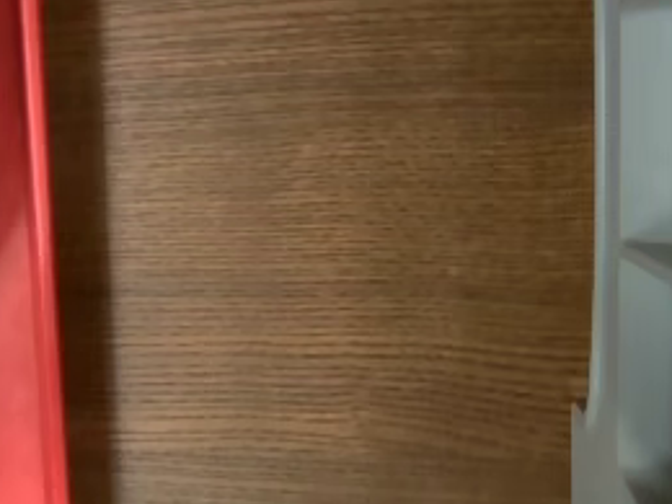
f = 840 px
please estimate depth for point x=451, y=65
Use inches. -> 9.5 in
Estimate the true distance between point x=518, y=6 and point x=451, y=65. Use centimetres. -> 2.4 cm
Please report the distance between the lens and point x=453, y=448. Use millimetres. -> 257 mm
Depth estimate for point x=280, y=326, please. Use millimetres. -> 260 mm
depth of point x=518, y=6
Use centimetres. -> 23.7 cm
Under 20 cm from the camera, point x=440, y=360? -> no
